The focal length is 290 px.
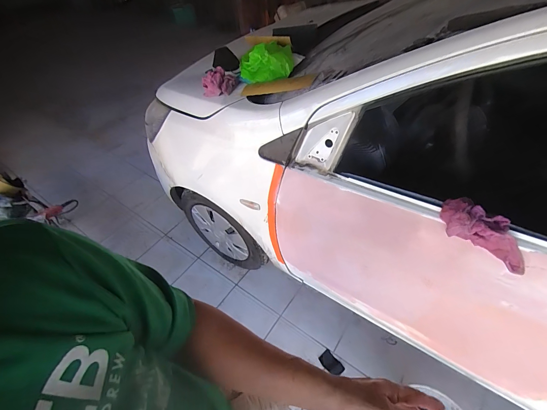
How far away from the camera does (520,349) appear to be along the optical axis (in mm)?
753

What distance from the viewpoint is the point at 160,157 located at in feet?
4.969

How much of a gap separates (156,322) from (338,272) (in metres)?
0.843

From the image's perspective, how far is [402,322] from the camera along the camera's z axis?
3.306ft

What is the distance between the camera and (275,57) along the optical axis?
101.0 cm

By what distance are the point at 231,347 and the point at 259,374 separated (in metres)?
0.052

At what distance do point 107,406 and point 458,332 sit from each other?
968 millimetres

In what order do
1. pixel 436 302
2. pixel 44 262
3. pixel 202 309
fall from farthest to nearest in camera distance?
1. pixel 436 302
2. pixel 202 309
3. pixel 44 262

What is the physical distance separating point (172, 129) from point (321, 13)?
49.30 inches

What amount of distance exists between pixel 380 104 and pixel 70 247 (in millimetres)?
668

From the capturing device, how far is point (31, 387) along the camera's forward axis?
16.7cm

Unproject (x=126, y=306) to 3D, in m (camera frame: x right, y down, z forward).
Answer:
(-0.125, 0.086, 0.245)

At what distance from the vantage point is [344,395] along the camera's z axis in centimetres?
36.9

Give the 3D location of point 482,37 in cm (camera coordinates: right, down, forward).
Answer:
(37.8, -30.4, 52.5)

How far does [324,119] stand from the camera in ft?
2.506

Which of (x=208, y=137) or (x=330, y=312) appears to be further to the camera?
(x=330, y=312)

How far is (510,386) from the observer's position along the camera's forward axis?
0.888m

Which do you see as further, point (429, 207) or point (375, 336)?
point (375, 336)

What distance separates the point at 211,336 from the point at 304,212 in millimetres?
617

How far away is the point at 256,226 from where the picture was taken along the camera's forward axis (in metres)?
1.163

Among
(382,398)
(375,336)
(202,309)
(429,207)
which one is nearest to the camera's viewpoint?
(382,398)

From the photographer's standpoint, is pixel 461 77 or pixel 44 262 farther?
pixel 461 77

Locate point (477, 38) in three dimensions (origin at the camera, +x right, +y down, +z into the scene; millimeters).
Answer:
(373, -304, 530)
